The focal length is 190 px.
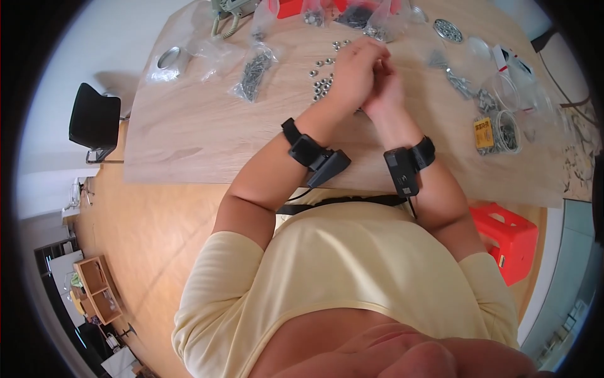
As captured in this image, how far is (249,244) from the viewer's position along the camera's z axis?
0.228 metres

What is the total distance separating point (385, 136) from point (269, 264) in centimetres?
23.2

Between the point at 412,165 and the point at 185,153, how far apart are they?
0.472 metres

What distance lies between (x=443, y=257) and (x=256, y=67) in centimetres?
46.6

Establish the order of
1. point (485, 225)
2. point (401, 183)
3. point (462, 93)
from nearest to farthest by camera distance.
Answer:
point (401, 183) → point (462, 93) → point (485, 225)

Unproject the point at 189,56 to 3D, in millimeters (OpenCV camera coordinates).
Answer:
(-361, -410, 351)

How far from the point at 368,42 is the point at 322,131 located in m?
0.138

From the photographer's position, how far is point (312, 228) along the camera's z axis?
22.8 cm

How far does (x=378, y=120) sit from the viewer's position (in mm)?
256

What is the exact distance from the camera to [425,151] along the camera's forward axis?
0.775 ft

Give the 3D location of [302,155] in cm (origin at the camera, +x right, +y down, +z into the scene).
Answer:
(-1.5, -5.8, 25.3)

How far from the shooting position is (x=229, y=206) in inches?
10.52

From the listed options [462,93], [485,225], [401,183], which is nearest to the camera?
[401,183]

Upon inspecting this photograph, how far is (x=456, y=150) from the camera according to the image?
0.974 feet

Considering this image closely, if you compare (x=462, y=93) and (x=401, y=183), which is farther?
(x=462, y=93)

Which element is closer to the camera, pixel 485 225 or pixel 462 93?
pixel 462 93

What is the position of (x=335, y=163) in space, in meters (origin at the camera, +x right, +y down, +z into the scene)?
(0.030, -0.050, 0.274)

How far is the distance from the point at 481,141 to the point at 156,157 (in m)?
0.783

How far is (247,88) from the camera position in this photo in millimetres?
342

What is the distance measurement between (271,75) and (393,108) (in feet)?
0.845

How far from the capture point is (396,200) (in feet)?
1.196

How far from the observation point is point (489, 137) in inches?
9.22
